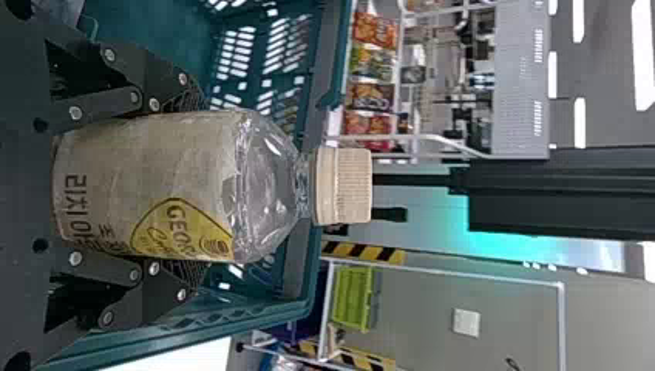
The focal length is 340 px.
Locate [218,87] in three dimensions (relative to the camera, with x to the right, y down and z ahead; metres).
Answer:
(-0.181, -0.154, 0.533)

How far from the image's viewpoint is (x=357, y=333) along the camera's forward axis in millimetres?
2055

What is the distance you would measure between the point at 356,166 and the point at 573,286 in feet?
6.560

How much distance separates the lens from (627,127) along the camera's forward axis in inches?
143.28

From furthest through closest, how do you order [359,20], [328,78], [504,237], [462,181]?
[504,237] > [359,20] > [462,181] > [328,78]

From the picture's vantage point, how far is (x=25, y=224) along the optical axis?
85mm

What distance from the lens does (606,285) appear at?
1.607 metres

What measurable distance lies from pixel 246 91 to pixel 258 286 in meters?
0.282

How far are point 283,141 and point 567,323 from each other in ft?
6.641

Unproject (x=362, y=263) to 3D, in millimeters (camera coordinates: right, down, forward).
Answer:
(169, 453, 1912)

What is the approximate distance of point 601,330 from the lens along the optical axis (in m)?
1.575

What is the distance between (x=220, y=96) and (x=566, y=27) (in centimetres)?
541.3

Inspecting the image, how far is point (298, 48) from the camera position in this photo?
47.8 centimetres

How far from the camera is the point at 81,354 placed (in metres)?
0.171

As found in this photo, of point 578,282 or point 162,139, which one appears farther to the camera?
point 578,282

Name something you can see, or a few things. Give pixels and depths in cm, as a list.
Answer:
- basket (309, 255): 40.0 cm
- bottle (263, 186): 12.9 cm

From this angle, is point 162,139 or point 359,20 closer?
point 162,139

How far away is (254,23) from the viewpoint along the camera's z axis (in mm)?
528
